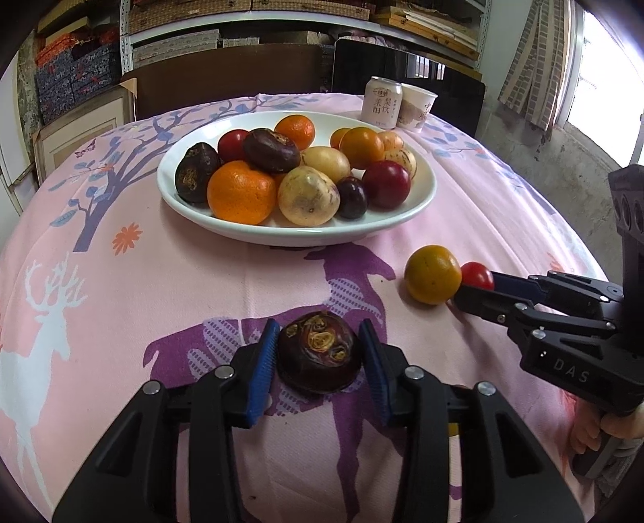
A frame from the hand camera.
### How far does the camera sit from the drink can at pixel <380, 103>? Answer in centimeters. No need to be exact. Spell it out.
thirty-four centimetres

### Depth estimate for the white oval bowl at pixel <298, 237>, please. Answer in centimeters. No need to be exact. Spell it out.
thirteen centimetres

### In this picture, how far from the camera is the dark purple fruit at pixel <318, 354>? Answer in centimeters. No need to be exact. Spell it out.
ten centimetres

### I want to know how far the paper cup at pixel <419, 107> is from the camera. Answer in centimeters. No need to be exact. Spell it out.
thirty-four centimetres

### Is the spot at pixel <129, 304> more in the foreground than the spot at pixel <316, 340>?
no

